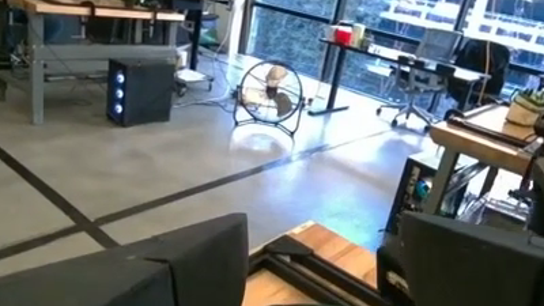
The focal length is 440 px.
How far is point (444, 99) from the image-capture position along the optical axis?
4344 millimetres

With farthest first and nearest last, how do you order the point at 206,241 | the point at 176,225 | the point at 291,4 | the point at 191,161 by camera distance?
the point at 291,4 → the point at 191,161 → the point at 176,225 → the point at 206,241

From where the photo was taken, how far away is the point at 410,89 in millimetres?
4316

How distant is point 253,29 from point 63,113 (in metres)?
2.82

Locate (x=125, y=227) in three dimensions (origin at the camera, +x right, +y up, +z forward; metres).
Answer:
(-0.717, -0.369, 2.182)

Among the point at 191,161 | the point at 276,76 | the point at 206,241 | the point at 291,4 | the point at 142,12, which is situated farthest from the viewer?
the point at 291,4

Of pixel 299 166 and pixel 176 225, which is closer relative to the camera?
pixel 176 225

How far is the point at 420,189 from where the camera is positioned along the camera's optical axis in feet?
8.02

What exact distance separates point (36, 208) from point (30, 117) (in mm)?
1282

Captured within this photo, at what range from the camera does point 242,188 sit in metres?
2.81

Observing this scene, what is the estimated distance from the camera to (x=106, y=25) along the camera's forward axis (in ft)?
11.22

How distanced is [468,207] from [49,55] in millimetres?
2967

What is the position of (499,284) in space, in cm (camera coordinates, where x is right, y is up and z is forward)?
(3.5, -2.0, 6.5)

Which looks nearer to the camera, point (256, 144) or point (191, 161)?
point (191, 161)

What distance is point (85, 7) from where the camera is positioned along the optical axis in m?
3.05

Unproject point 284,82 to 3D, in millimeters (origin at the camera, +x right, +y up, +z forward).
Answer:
(121, 638, 4001)

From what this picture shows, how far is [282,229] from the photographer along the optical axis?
8.003 feet

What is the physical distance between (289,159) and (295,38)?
7.657ft

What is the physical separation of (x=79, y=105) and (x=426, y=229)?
12.847ft

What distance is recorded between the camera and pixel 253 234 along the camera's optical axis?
2.33 m

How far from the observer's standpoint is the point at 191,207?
8.125 ft

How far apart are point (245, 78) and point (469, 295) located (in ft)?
13.25
